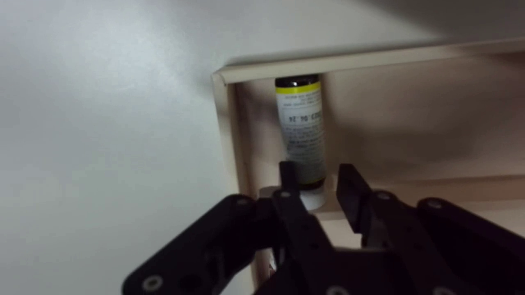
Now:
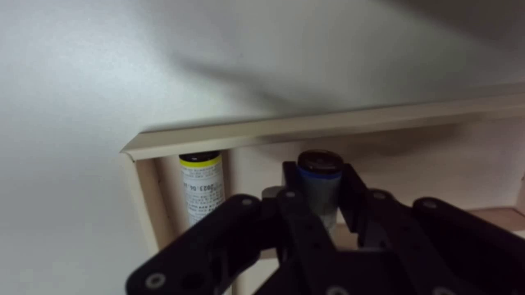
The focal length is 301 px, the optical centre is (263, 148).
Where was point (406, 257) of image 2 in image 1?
on the gripper
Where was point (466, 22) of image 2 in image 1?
out of view
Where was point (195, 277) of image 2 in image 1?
on the gripper
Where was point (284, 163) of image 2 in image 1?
on the gripper
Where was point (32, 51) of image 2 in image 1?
out of view
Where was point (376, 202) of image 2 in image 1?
on the gripper
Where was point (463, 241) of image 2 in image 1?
on the gripper
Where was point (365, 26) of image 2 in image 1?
out of view
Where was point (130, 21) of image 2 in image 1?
out of view
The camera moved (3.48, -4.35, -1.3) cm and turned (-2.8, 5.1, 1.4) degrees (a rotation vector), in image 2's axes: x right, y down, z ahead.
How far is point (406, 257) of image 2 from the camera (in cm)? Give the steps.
Same point in image 1: it moves with the camera, so can't triangulate
Estimated depth ≈ 8.3 cm
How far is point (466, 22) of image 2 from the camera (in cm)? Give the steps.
Same point in image 1: out of view, so can't triangulate
Estimated depth ≈ 16.8 cm
